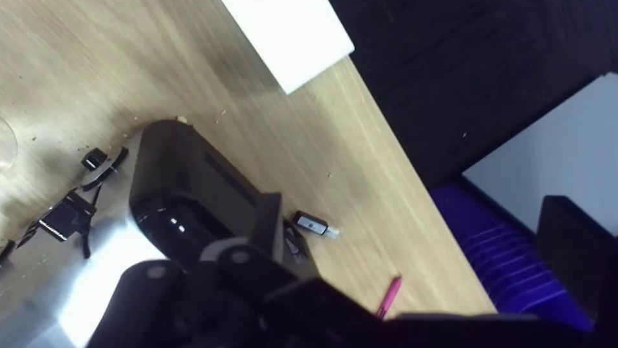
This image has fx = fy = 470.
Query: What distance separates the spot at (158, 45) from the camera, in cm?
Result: 43.7 centimetres.
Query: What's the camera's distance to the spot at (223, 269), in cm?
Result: 11.3 centimetres.
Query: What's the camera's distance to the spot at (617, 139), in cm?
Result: 127.3 centimetres.
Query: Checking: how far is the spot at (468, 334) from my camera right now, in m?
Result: 0.092 metres.
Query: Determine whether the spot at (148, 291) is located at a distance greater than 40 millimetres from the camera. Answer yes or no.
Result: Yes.
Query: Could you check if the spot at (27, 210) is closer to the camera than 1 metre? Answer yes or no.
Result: Yes.
